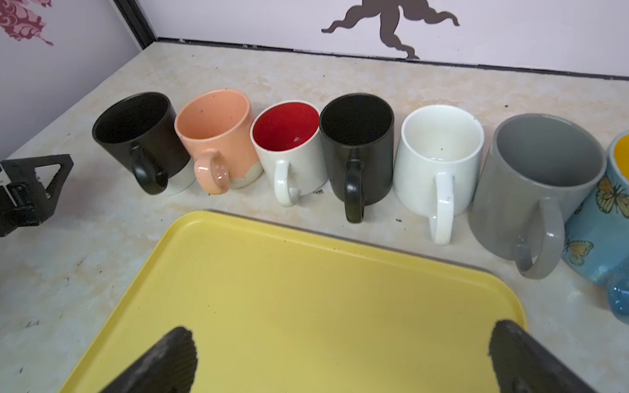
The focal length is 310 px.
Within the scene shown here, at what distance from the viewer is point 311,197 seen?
39.1cm

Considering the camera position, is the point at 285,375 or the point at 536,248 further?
the point at 285,375

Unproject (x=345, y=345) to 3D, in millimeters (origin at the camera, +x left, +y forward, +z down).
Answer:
(-30, 286, 123)

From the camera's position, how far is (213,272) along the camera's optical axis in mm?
353

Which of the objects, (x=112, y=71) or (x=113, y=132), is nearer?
(x=113, y=132)

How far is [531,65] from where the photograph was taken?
471 mm

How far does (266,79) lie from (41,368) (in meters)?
0.45

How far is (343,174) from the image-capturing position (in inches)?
12.77

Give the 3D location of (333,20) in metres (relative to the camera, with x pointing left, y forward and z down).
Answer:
(-0.038, 0.561, -0.318)

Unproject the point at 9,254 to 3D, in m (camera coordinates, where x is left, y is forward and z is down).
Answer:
(0.376, 0.428, 0.064)

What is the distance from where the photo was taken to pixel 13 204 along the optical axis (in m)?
0.36

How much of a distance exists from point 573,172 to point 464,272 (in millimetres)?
127

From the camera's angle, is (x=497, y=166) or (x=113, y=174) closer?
(x=497, y=166)

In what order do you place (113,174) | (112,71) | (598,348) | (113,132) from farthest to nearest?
(112,71) > (113,174) > (113,132) > (598,348)

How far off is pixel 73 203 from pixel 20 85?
315 millimetres

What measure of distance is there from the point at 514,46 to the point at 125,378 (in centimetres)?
60.8

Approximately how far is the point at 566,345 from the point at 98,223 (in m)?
0.53

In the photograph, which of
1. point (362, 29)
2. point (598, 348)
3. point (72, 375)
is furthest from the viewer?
point (362, 29)

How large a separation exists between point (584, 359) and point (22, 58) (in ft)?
2.95

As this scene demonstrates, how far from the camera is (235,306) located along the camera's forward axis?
327 millimetres

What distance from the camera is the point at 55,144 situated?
550 mm

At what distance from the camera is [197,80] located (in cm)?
59.6

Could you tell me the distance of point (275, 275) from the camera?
337mm
